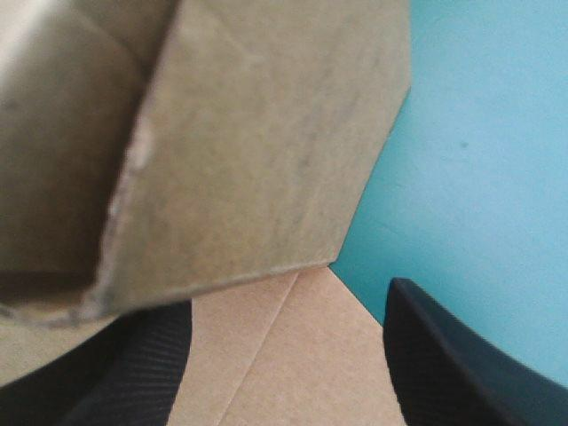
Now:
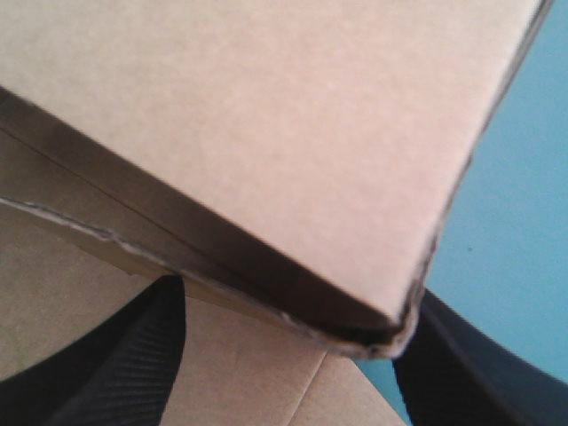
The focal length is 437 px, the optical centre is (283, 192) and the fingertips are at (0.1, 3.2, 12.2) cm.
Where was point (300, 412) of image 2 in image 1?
[279, 319]
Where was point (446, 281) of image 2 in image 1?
[437, 187]
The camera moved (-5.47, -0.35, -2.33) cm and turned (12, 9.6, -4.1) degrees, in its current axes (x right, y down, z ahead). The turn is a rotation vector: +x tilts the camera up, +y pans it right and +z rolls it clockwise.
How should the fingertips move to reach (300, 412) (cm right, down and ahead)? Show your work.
In image 1: (279, 319)
Lens distortion: small
Without the rotation = (279, 319) rotated by (-12, -9.6, 4.1) degrees = (187, 427)
Shift in x = 187 - 300 = -113 px
Pixels from centre = 187 - 283 = -96 px
Depth = (focal length * move right - pixels from centre * move ahead) / shift = (437 * (-5.47) - (-96) * (-2.33)) / (-113) = (-2390.39 - 223.68) / (-113) = -2614.07 / (-113) = 23.1 cm
Right of the camera = (x - centre x) * depth / focal length = (300 - 283) * 23.1 / 437 = 0.9 cm
Down from the camera = (y - centre y) * depth / focal length = (412 - 192) * 23.1 / 437 = 11.6 cm
Offset = (right, down, depth) - fingertips = (0.9, 11.6, 23.1) - (0.1, 3.2, 12.2) = (0.8, 8.4, 10.9) cm
Would closing now pinch that exact spot? no
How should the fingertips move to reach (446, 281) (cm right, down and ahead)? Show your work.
In image 1: (437, 187)
Lens distortion: small
Without the rotation = (437, 187) rotated by (-12, -9.6, 4.1) degrees = (358, 286)
Shift in x = 358 - 446 = -88 px
Pixels from centre = 358 - 283 = 75 px
Depth = (focal length * move right - pixels from centre * move ahead) / shift = (437 * (-5.47) - 75 * (-2.33)) / (-88) = (-2390.39 - (-174.75)) / (-88) = -2215.64 / (-88) = 25.2 cm
Right of the camera = (x - centre x) * depth / focal length = (446 - 283) * 25.2 / 437 = 9.4 cm
Down from the camera = (y - centre y) * depth / focal length = (281 - 192) * 25.2 / 437 = 5.1 cm
Offset = (right, down, depth) - fingertips = (9.4, 5.1, 25.2) - (0.1, 3.2, 12.2) = (9.3, 1.9, 13.0) cm
Would closing now pinch that exact spot? no
